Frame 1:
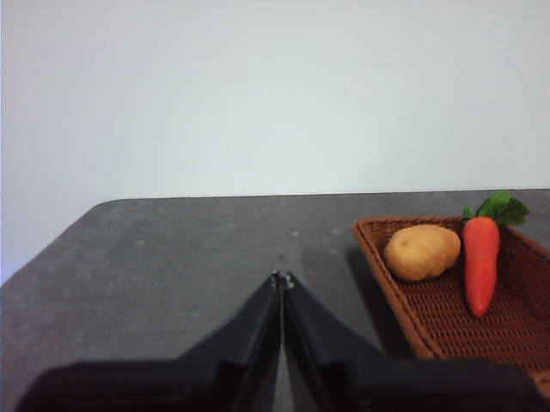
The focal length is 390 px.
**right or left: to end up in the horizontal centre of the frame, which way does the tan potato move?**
left

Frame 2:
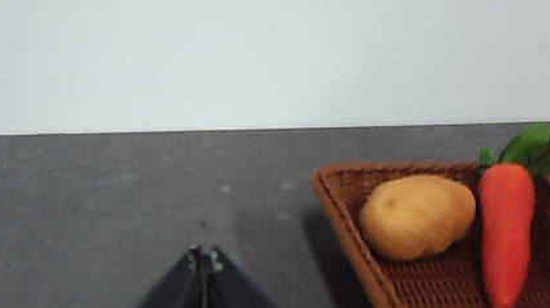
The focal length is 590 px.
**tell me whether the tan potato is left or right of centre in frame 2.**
right

